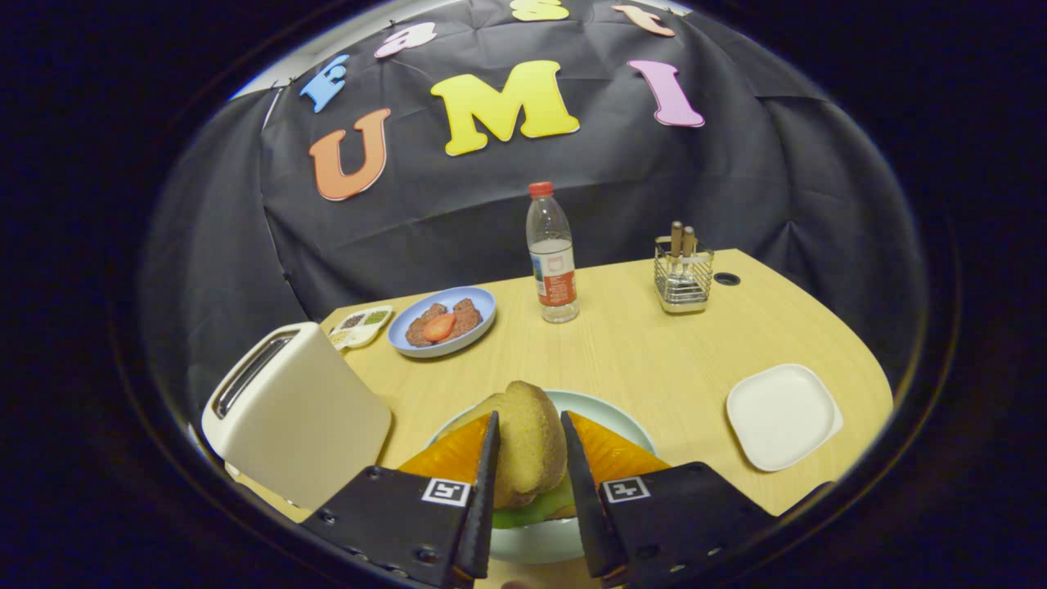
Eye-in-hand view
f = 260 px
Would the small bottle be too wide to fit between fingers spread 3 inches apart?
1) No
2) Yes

1

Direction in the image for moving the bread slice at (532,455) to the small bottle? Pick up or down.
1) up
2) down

1

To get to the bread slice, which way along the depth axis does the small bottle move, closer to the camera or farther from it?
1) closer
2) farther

1

